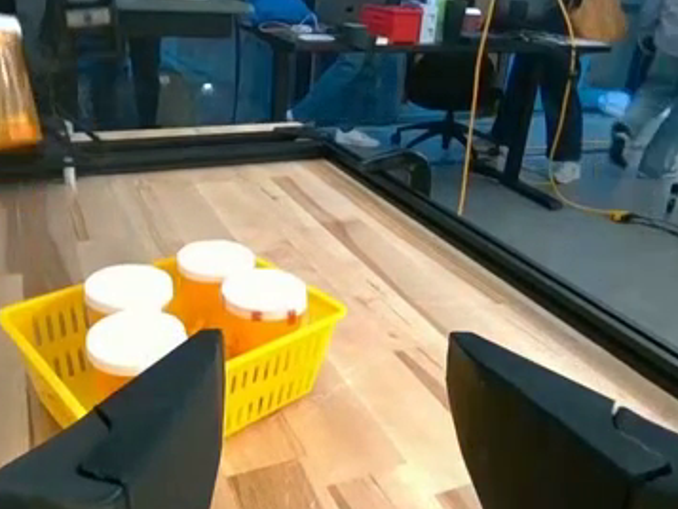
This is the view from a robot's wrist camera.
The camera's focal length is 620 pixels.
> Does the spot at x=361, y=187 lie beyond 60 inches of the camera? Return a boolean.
False
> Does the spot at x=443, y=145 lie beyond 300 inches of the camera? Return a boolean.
False
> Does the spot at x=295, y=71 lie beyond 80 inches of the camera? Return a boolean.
True
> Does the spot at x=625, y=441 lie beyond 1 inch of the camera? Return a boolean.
True
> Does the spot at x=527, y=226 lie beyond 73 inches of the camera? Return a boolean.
True
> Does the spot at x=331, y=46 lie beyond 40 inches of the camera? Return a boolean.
True
